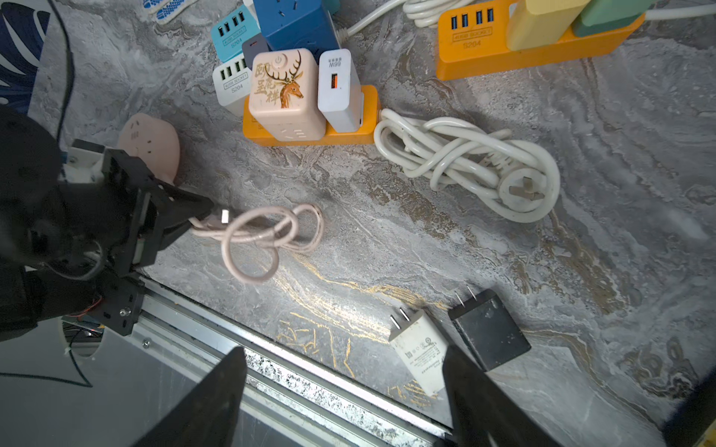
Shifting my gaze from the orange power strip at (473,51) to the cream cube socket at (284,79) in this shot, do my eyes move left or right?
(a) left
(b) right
(a)
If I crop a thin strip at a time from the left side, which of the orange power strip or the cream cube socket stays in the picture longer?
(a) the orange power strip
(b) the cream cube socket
(a)
